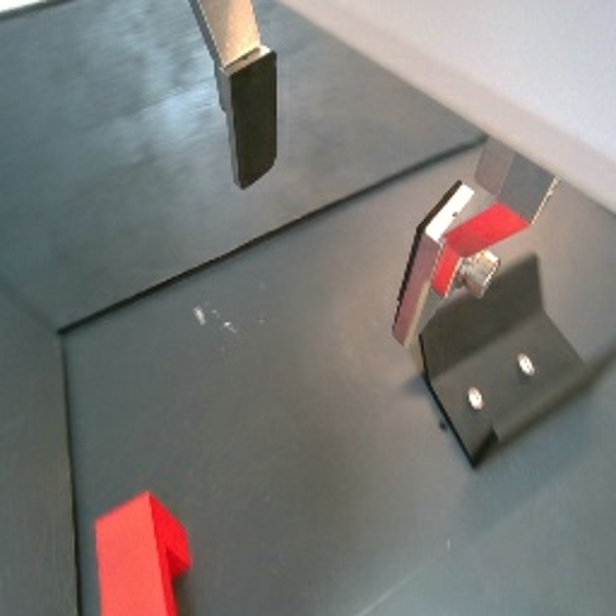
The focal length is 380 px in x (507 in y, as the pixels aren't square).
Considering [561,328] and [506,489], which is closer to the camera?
[506,489]

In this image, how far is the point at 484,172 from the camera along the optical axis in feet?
0.330

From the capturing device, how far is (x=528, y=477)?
0.882ft

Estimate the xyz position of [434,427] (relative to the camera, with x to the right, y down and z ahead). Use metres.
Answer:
(0.103, 0.067, 0.289)

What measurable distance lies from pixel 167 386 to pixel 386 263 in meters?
0.217

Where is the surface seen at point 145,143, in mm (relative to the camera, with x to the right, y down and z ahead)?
(-143, -116, 346)

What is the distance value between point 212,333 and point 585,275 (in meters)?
0.345

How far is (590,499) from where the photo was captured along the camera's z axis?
0.260 metres

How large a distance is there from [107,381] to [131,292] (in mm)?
67

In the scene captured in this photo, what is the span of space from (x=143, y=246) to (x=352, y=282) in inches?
7.82

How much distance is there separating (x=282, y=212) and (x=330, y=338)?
11.6cm

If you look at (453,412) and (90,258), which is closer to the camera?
(453,412)

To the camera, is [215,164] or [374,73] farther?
[374,73]

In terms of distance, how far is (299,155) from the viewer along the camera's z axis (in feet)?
1.253

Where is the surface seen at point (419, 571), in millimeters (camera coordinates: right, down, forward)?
(78, 129, 246)

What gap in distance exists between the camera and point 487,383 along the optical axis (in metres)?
0.296

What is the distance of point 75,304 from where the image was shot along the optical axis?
0.343 m

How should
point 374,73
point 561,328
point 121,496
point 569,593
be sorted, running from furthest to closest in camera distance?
1. point 374,73
2. point 561,328
3. point 121,496
4. point 569,593

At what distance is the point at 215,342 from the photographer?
0.334m

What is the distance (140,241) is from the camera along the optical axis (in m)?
0.352

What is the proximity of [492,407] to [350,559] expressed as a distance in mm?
138

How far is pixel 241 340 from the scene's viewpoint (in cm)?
33.4

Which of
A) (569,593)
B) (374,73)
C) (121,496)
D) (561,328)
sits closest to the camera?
(569,593)
